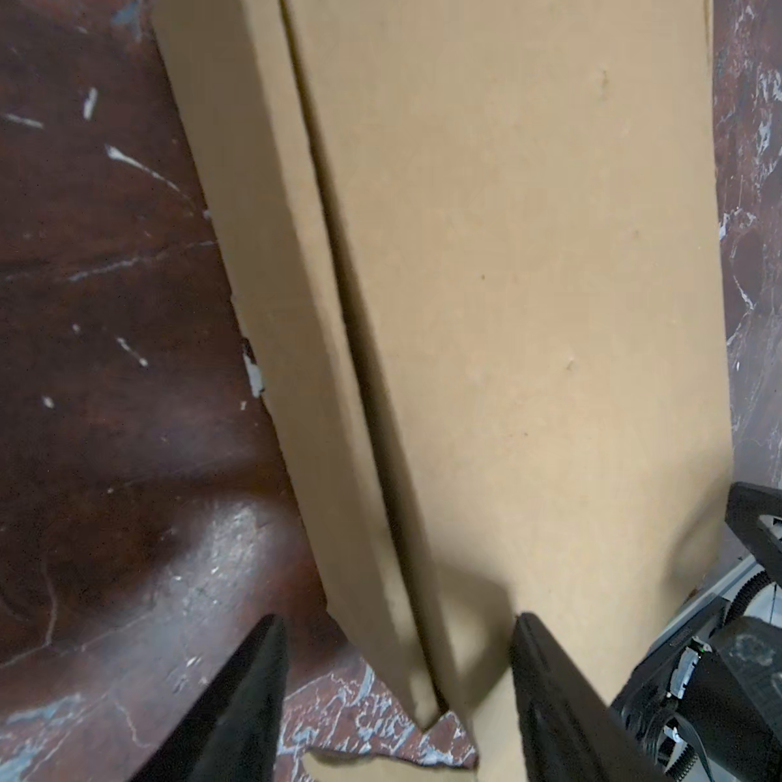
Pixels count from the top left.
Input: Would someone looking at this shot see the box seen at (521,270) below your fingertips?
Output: No.
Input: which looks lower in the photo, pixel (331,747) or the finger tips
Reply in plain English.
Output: In the photo, pixel (331,747) appears lower than the finger tips.
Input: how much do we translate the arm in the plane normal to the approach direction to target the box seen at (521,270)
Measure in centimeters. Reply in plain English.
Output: Shift 3 centimeters to the right and 7 centimeters up.
